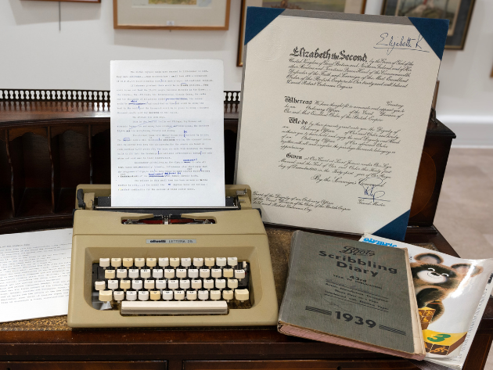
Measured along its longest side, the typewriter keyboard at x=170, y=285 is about 0.26 m.
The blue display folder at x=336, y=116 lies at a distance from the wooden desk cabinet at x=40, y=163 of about 0.61 m.
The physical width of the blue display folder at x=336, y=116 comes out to 0.34 m.
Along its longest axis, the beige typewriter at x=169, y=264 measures 0.34 m.
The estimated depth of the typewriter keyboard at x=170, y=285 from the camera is 1.26 m.
